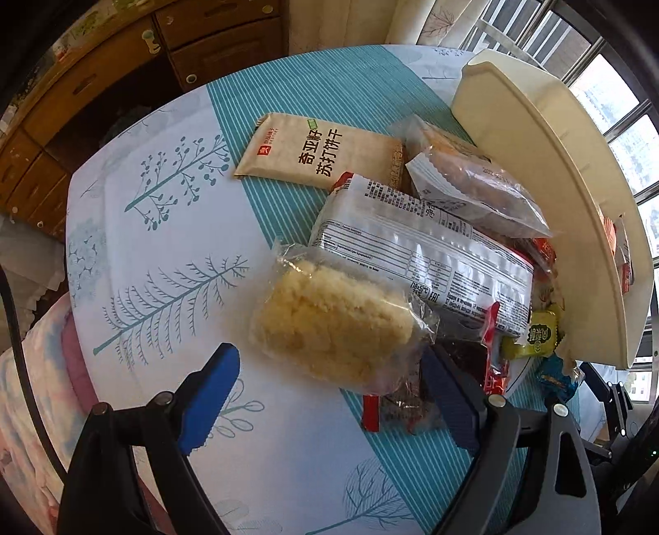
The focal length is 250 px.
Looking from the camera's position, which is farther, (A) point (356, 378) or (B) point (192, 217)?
(B) point (192, 217)

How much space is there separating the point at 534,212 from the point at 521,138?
83 mm

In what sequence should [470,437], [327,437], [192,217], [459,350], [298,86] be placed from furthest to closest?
1. [298,86]
2. [192,217]
3. [327,437]
4. [459,350]
5. [470,437]

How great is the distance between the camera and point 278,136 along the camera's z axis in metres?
0.167

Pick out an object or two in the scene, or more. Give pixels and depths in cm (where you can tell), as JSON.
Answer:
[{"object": "small green packet", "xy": [536, 333], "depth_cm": 15.2}, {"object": "red-trimmed dark snack", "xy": [470, 362], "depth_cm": 12.0}, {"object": "long white biscuit pack", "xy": [420, 264], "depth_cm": 13.0}, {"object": "white bin", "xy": [536, 165]}, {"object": "tan cracker packet", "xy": [317, 152], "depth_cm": 16.7}, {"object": "clear-wrapped yellow crumbly cake", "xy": [334, 329]}]

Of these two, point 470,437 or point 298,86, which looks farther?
point 298,86

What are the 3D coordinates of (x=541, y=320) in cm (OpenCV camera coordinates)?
(18.0, 3.5, 15.5)

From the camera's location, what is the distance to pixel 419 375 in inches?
5.17

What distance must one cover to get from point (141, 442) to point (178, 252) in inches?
5.57

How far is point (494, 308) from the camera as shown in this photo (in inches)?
4.95

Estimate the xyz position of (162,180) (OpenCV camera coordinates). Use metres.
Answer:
(-0.141, -0.084, 0.171)

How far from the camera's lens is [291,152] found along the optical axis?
166mm

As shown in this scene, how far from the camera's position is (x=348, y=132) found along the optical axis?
0.563 feet

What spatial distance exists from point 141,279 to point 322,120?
0.187 metres

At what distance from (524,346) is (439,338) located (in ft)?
0.315

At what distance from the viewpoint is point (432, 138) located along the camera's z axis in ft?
0.431

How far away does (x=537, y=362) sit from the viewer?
6.50 inches

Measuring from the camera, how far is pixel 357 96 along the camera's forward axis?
7.88 inches
